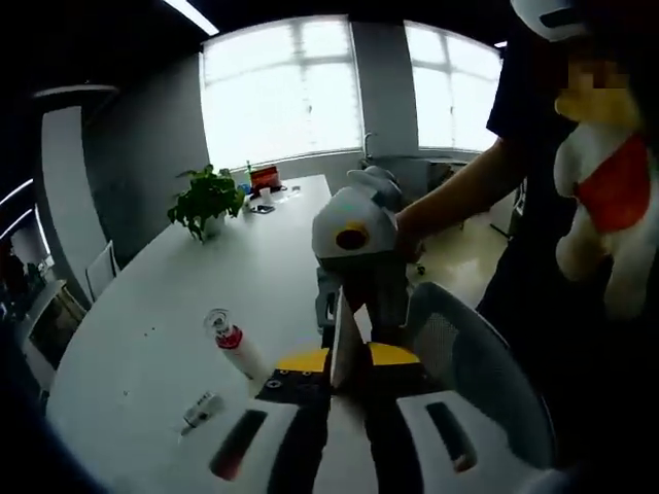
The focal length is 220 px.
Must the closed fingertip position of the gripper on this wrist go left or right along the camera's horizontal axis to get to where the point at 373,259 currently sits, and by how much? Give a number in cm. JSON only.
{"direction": "right", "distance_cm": 3.9}

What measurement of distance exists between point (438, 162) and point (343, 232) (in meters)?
2.207

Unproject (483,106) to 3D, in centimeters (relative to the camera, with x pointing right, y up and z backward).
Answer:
(212.2, 197.7, -203.6)

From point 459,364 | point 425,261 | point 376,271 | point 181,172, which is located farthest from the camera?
point 181,172

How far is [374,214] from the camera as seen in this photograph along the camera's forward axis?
0.557ft

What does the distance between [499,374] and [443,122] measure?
2906 millimetres

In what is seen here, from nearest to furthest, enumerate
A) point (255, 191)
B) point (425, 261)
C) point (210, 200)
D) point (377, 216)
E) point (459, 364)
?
point (377, 216) → point (459, 364) → point (210, 200) → point (255, 191) → point (425, 261)

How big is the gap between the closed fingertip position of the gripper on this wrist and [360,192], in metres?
0.117

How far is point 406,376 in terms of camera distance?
72 millimetres

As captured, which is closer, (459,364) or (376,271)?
(376,271)

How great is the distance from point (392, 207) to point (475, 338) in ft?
0.686

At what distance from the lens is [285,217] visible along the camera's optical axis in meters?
1.036

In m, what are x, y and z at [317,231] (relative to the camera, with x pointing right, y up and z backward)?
(-0.013, 0.013, -0.180)

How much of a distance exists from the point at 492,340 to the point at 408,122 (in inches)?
100.87

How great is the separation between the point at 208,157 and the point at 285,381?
8.763 ft

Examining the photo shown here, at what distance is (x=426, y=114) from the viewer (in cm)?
212.6

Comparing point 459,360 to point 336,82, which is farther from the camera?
point 336,82

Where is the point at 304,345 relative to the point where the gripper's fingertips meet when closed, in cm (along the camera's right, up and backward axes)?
(-5.6, -14.9, -27.8)

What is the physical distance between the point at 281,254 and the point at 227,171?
626 millimetres

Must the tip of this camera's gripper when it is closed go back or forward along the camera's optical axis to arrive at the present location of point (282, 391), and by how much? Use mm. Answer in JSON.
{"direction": "back", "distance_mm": 60}

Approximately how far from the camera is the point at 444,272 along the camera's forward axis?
1.723 metres

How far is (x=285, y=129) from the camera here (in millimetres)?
2114

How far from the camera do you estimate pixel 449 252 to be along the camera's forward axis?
6.475 feet

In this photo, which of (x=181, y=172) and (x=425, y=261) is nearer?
(x=425, y=261)

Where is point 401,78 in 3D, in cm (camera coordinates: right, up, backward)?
(77.6, 192.6, -186.0)

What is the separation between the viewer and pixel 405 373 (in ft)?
0.245

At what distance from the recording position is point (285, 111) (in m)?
2.016
